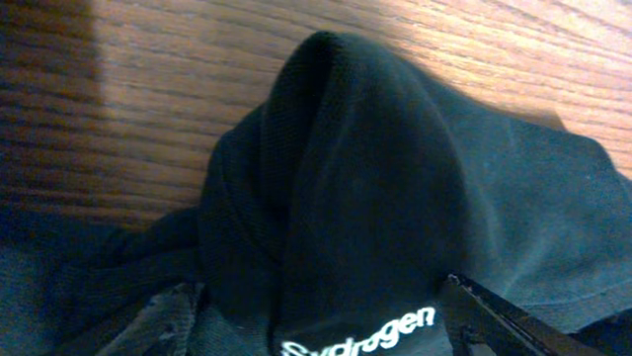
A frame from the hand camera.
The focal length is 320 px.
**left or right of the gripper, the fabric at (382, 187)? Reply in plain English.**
With the gripper as reference, the fabric at (382, 187) sits to the right.

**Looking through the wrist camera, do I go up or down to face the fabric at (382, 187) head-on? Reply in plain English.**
Judging by the wrist camera, the tool tip reaches alignment with the fabric at (382, 187) by moving up.

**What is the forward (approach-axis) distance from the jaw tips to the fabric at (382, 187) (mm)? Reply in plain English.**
Measured along the approach axis, the fingertips are short of the fabric at (382, 187) by 16 millimeters.

